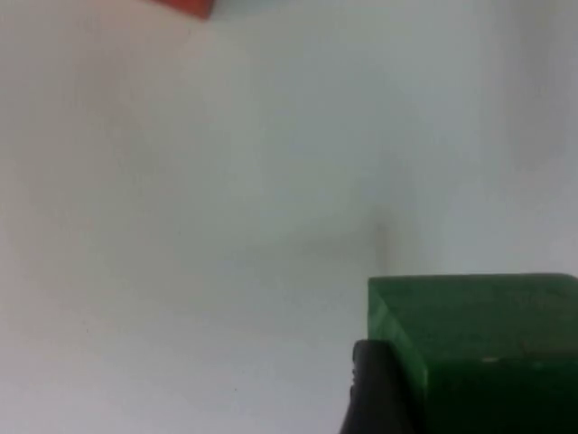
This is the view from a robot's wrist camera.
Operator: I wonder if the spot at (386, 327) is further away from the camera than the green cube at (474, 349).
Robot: yep
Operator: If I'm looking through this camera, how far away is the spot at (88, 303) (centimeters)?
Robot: approx. 19.3 centimeters
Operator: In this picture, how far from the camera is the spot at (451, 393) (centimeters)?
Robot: approx. 9.1 centimeters
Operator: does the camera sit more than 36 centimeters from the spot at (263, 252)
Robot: nope
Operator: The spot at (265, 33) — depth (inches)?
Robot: approx. 7.5 inches
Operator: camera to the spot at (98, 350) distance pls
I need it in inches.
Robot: approx. 7.7 inches
